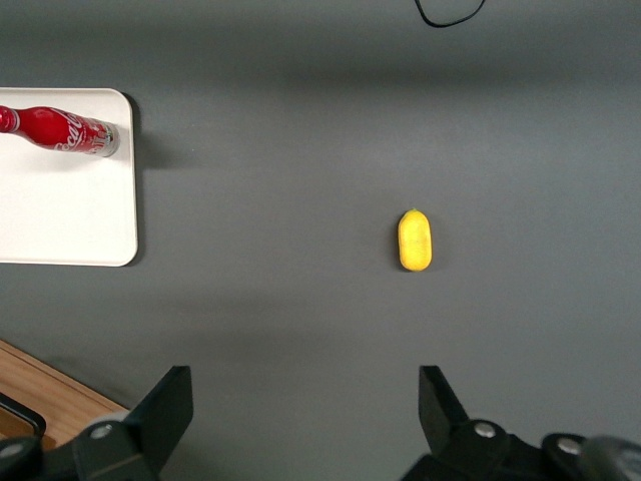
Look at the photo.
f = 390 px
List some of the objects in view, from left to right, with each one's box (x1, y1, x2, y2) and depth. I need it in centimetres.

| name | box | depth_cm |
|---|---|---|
| white tray | [0, 88, 137, 267] | 59.4 |
| red Coca-Cola bottle | [0, 106, 119, 157] | 46.0 |
| yellow oval object | [399, 209, 432, 272] | 53.0 |

